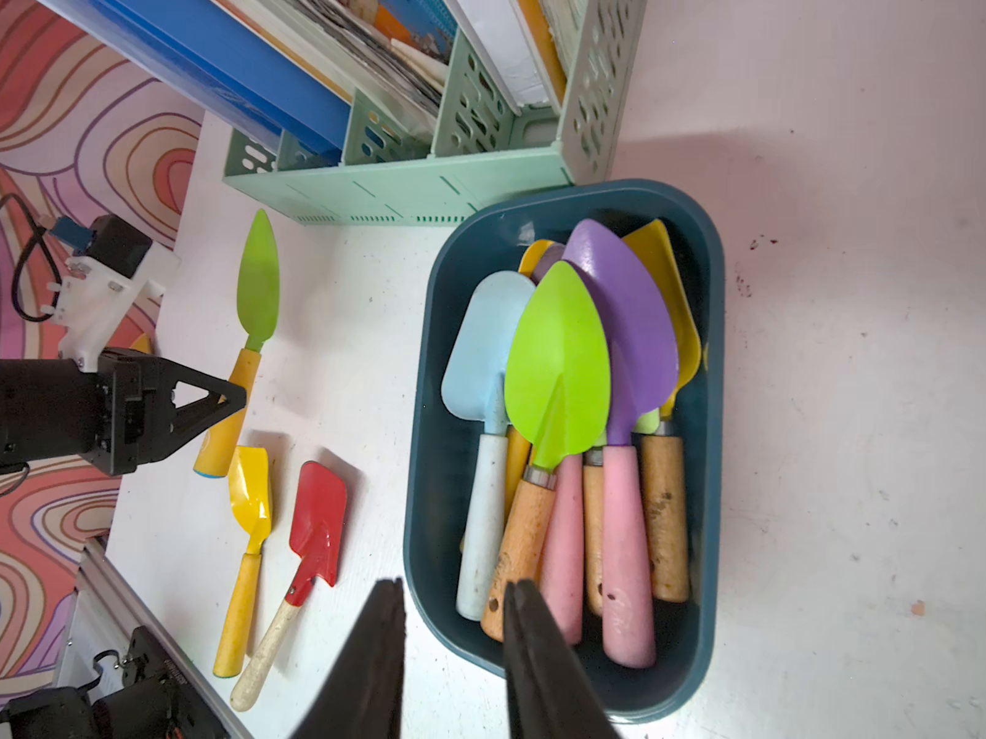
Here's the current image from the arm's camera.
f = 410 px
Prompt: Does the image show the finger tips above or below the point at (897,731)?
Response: In the image, the finger tips are above the point at (897,731).

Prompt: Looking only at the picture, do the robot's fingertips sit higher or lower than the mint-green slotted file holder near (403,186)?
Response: In the picture, the robot's fingertips appear lower than the mint-green slotted file holder near (403,186).

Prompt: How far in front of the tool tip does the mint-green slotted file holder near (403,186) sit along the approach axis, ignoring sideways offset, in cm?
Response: 25.3 centimetres ahead.

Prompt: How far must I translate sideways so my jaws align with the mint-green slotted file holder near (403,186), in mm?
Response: Probably 45 millimetres left.

